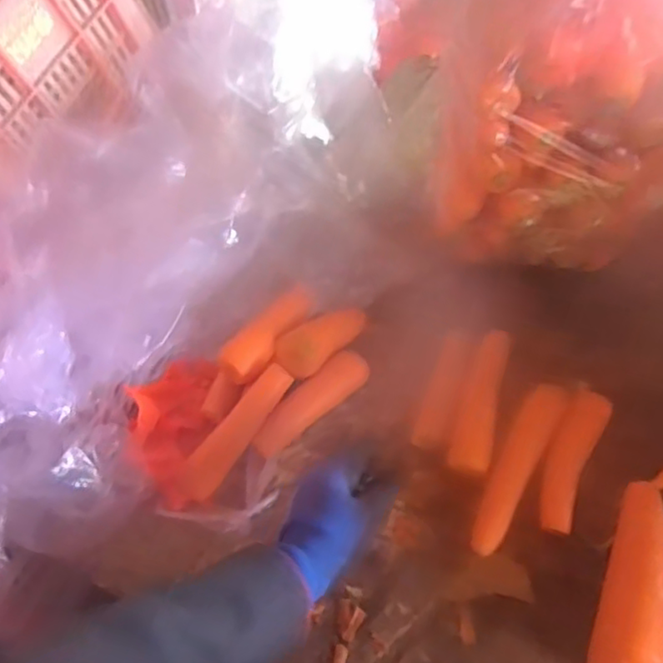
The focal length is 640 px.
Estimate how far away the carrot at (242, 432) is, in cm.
65.6
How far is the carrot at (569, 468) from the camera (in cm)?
63.2
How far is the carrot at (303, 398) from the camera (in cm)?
68.8
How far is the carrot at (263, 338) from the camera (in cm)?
68.2
